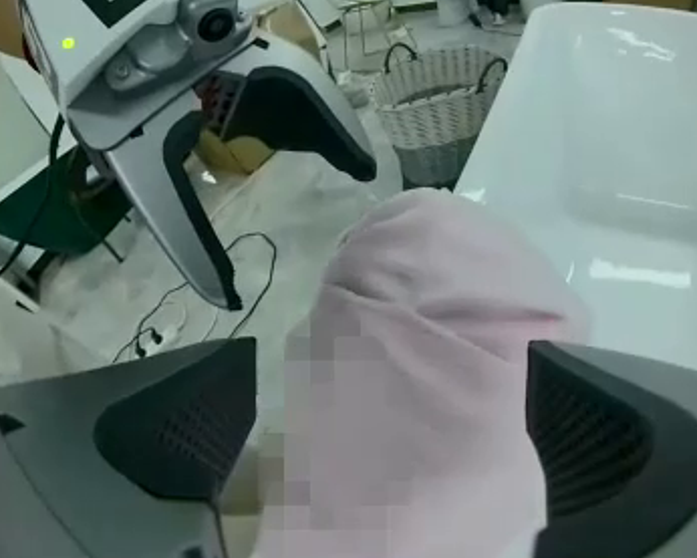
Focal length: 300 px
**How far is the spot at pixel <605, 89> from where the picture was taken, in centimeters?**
45cm

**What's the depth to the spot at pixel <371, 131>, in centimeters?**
132cm

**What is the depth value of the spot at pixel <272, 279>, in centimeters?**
106cm

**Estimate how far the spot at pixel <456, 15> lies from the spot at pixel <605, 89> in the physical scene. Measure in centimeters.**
227cm

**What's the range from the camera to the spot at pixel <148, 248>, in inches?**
56in

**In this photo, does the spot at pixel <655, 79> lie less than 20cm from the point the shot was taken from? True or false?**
false

